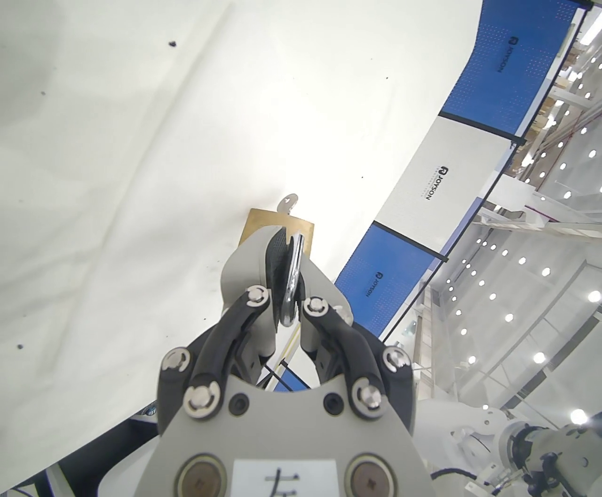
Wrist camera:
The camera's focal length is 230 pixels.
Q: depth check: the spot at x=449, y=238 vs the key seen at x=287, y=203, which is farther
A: spot at x=449, y=238
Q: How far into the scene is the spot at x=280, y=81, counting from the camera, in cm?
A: 11.9
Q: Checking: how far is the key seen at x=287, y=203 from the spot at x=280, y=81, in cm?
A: 8.5
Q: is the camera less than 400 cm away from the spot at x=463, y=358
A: no
